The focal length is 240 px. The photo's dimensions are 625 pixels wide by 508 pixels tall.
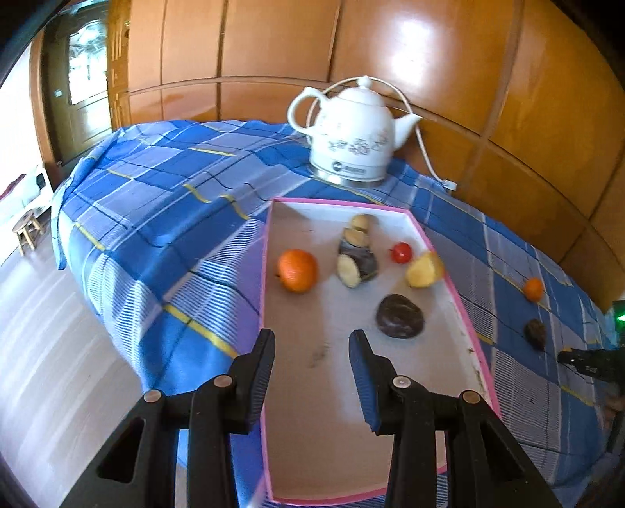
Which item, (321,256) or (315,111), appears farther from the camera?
(315,111)

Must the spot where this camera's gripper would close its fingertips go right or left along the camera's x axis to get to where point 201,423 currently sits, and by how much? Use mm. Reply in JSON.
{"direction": "left", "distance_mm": 31}

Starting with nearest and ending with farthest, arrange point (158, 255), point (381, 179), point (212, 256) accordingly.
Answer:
point (158, 255) → point (212, 256) → point (381, 179)

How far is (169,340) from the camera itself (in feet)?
0.594

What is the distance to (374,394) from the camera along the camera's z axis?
0.071 metres

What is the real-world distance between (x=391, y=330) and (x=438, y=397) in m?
0.123

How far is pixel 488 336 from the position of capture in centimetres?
22.3

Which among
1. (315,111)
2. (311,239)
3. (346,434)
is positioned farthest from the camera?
(315,111)

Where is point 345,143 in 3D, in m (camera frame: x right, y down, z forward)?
(0.057, -0.207, 0.344)

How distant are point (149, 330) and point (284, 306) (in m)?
0.129

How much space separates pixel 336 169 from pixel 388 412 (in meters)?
0.387

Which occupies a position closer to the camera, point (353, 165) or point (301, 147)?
point (353, 165)

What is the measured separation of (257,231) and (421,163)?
442mm

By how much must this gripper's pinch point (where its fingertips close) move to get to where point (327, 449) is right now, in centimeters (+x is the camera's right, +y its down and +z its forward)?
(1.3, 9.1, 0.6)

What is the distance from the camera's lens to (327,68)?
426mm

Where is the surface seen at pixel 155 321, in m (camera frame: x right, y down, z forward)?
(-0.143, 0.045, 0.184)

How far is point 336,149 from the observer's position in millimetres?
356

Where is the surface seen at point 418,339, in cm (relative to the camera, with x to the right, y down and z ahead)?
(10.3, 6.4, 20.7)

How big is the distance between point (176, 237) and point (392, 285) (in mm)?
239

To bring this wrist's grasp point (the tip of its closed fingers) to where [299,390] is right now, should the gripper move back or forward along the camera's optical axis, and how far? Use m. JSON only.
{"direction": "forward", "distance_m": 0.035}

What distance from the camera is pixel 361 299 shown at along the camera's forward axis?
0.232 meters

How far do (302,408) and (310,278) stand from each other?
10.8 centimetres

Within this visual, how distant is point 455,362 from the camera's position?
0.192 meters

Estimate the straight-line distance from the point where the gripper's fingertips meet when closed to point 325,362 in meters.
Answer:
0.066

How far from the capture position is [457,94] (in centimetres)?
33.3

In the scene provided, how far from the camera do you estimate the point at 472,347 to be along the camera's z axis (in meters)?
0.182

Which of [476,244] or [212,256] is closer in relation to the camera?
[212,256]
